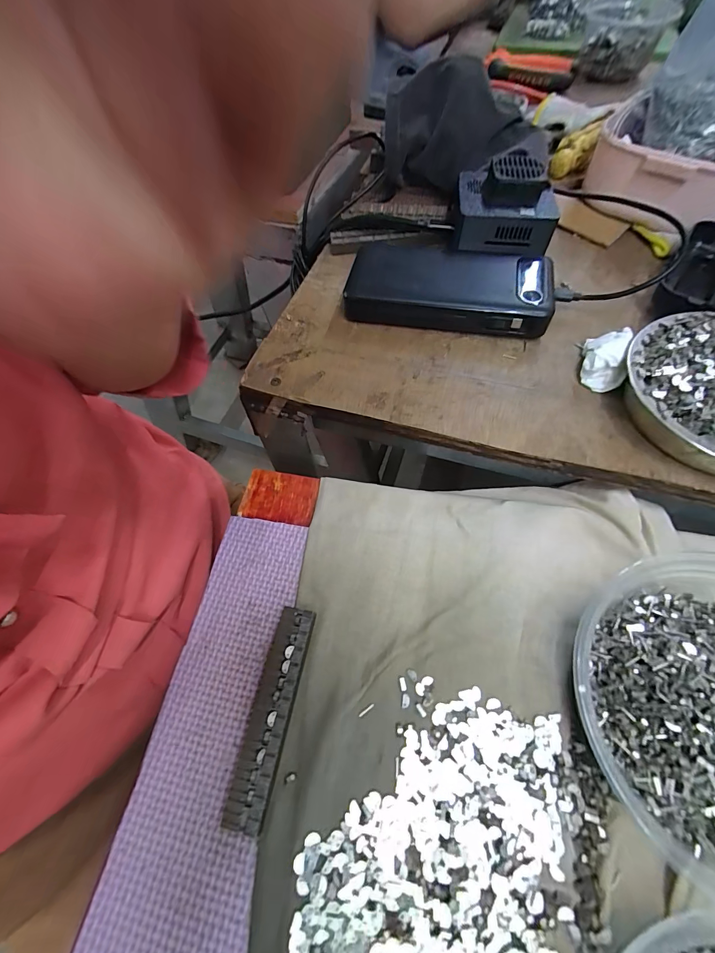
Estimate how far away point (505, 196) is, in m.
0.278
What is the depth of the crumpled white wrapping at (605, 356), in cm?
25.5
